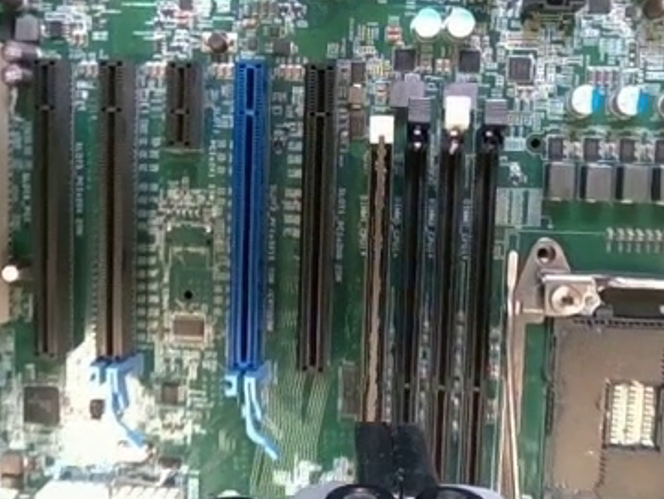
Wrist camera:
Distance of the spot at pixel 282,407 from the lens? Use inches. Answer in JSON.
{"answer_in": 8.8}
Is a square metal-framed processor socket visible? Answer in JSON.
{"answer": true}
